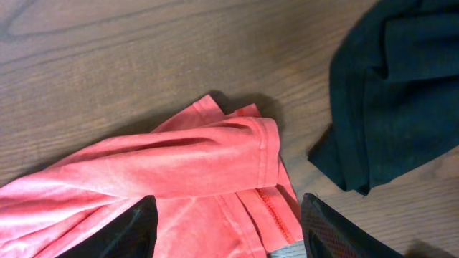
<question>Need the left-right offset of the small dark cloth seen at [394, 68] wrt the fingertips.</question>
<answer>right 0.129 metres</answer>
<question>How far must the end effector move forward until its tips are level with the small dark cloth seen at [394, 68]?</question>
<answer>0.110 metres</answer>
<question>For the hand to aim right at the small dark cloth seen at [394, 68], up or down according to its camera?</question>
<answer>up</answer>
